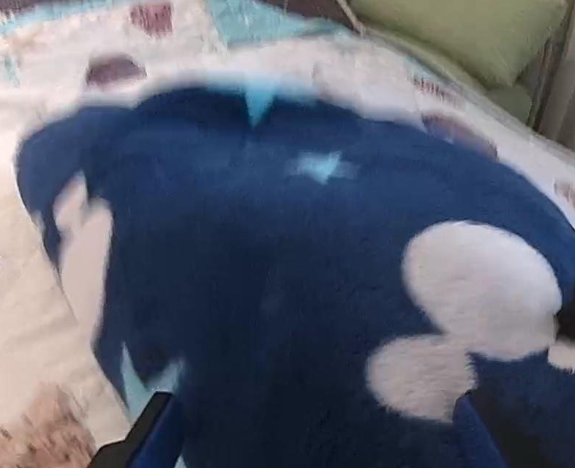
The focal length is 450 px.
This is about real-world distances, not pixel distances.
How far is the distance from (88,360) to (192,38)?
0.71 metres

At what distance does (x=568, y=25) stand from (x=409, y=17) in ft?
1.37

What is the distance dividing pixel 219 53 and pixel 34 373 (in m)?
0.70

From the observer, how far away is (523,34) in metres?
0.79

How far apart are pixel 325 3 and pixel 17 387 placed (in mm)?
985

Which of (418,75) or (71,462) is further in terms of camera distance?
(418,75)

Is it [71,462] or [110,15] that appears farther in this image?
[110,15]

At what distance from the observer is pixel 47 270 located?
258mm

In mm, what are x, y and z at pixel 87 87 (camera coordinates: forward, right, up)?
(643, -320, 240)

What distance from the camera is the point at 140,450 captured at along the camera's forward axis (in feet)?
0.27

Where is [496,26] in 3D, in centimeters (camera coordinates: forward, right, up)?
(81.0, 42.9, 45.5)

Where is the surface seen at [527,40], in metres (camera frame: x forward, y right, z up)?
(0.789, 0.492, 0.426)

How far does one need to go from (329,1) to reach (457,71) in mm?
337

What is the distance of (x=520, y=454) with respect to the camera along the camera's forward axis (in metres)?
0.07

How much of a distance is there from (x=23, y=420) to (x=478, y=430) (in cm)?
20.4

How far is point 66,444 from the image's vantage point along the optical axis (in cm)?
17.4

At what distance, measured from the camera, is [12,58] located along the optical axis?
23.99 inches

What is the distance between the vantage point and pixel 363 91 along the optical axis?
568mm

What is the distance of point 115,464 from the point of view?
7.6 cm

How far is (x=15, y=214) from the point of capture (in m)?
0.30
